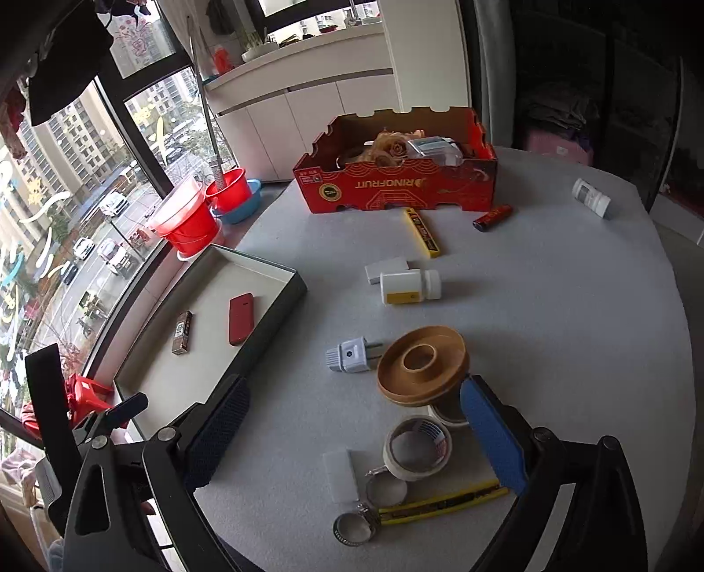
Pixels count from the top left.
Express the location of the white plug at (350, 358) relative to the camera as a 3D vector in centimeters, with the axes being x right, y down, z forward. (-0.4, 5.5, 25.8)
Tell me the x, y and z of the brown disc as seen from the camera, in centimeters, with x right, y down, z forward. (6.3, 5.4, 23.0)
